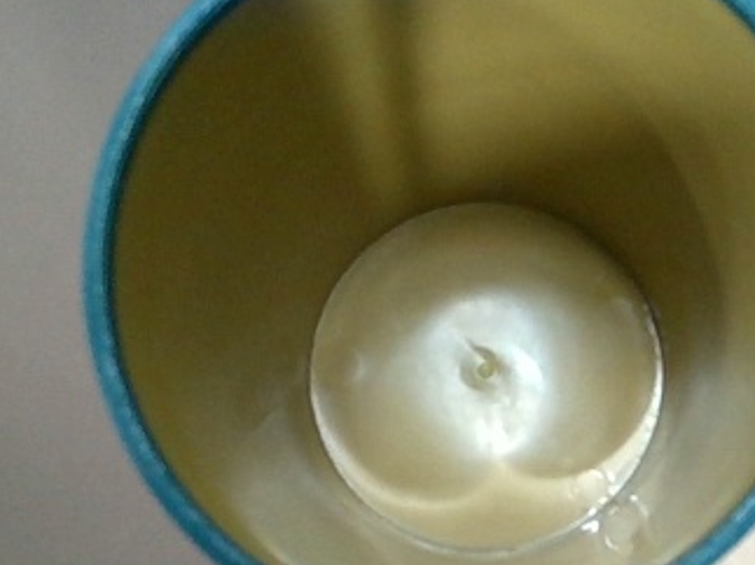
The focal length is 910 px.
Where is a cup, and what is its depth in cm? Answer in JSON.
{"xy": [478, 248], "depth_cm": 18.1}
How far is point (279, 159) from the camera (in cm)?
13.5
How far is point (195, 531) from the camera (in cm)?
9.6
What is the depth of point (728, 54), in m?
0.101
